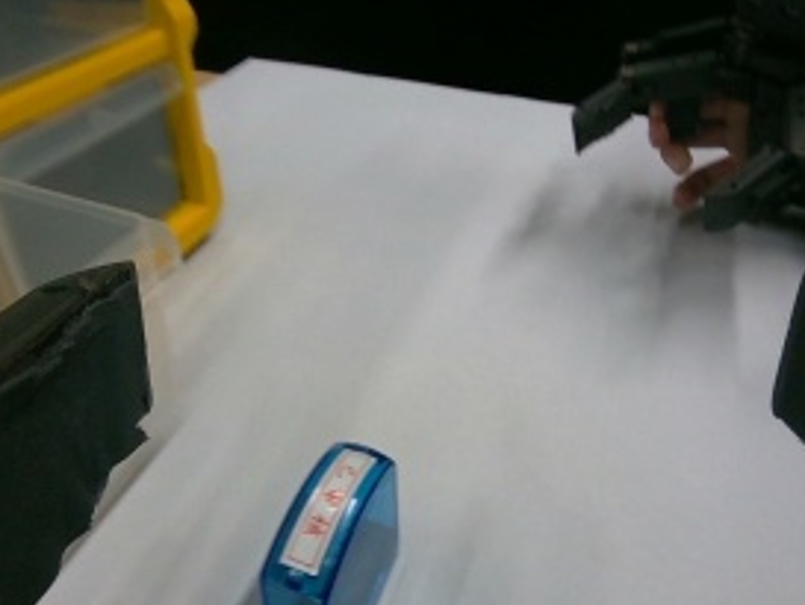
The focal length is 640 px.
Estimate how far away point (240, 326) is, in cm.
31.3
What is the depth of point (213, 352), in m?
0.30
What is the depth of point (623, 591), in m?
0.21
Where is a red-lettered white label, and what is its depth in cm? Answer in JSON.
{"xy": [319, 517], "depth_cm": 16.7}
